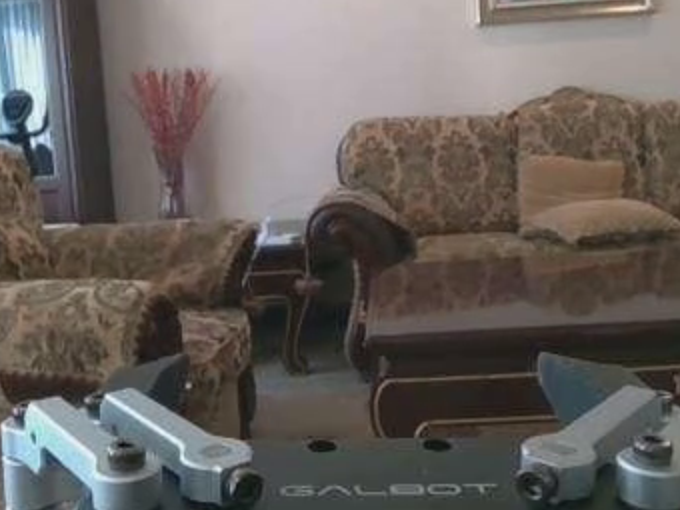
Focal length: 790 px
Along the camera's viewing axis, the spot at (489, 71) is 3.65 metres out.
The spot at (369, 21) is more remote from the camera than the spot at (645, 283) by 1.69 metres.
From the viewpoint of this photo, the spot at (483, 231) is 3.38 metres away.
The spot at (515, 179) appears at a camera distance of 3.39 metres.
